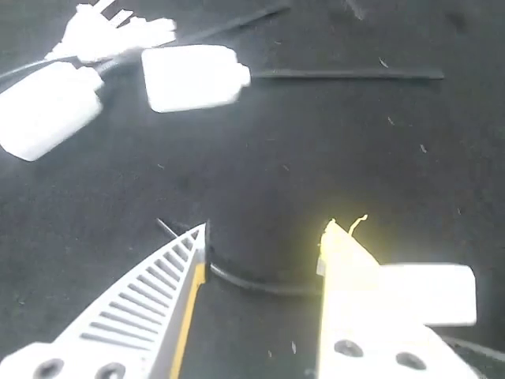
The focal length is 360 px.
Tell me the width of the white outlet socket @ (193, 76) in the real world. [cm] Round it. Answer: About 4 centimetres across.
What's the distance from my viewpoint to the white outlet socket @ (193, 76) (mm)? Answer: The white outlet socket @ (193, 76) sits about 203 millimetres away.
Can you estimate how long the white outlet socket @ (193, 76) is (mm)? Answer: I'd guess 62 millimetres.
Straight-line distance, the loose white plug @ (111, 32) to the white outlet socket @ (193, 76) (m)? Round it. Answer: Best guess: 0.05 metres.
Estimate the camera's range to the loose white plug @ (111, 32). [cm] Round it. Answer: Maybe 21 centimetres.
